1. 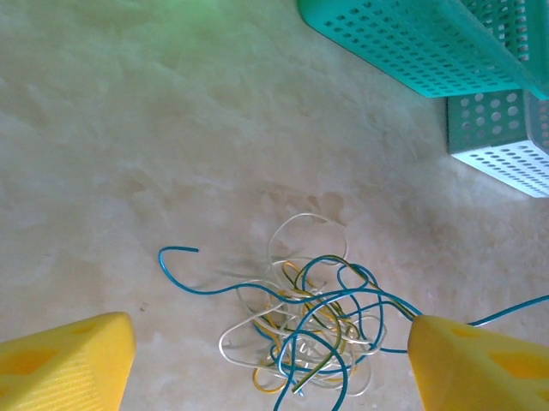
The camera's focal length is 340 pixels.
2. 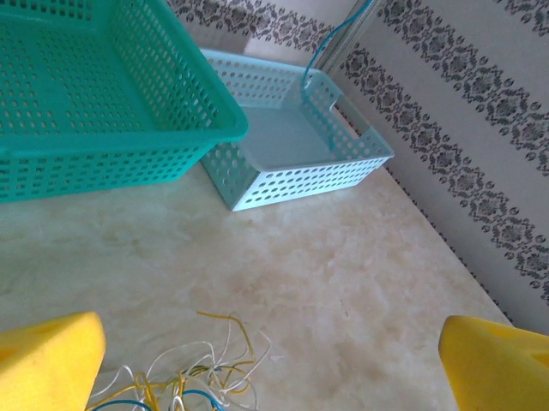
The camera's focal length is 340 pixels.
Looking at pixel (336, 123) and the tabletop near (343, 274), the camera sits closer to the tabletop near (343, 274).
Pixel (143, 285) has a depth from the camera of 293 mm.
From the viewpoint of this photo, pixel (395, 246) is 522 mm away.
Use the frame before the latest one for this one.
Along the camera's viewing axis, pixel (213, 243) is 210 mm out.
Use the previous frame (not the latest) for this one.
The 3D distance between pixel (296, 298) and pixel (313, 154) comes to 111 mm.
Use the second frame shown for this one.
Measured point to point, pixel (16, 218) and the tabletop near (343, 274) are 345 mm apart.
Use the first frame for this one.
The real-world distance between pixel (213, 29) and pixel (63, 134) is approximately 122 mm.
